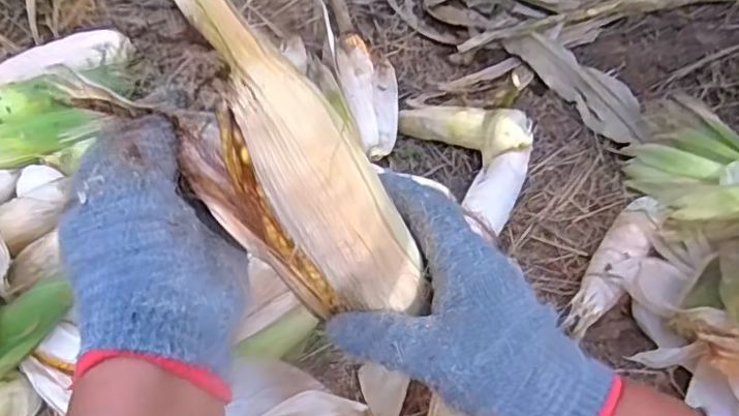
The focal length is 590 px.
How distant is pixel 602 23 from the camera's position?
116.1 cm

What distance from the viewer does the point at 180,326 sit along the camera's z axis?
0.239 meters

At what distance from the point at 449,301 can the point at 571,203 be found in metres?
0.697

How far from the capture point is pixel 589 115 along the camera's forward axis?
104.2cm

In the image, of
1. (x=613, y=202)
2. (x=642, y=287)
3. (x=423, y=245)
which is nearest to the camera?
(x=423, y=245)

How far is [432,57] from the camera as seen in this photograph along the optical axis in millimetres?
1108

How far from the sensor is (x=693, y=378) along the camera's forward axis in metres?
0.807

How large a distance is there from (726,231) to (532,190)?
27.9cm

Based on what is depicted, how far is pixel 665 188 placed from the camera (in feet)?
3.024

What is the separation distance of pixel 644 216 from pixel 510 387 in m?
0.689

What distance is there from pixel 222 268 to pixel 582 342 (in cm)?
69.1

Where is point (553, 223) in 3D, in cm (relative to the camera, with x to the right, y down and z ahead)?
(28.0, 2.6, 91.7)

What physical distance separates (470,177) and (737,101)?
501 mm

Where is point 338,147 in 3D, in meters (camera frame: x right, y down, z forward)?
(-0.013, -0.025, 0.252)

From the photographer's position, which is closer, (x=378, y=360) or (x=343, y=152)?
(x=343, y=152)

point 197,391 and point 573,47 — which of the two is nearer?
point 197,391

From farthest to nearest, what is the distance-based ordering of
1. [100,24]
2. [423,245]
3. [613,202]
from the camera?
[100,24] > [613,202] > [423,245]

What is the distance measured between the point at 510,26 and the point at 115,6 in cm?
72.4

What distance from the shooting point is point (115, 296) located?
231mm

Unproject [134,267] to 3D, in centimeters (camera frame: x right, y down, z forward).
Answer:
(-9.6, 2.5, 23.6)

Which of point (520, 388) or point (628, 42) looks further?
point (628, 42)

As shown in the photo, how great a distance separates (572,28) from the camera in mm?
1149

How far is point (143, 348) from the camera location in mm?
226
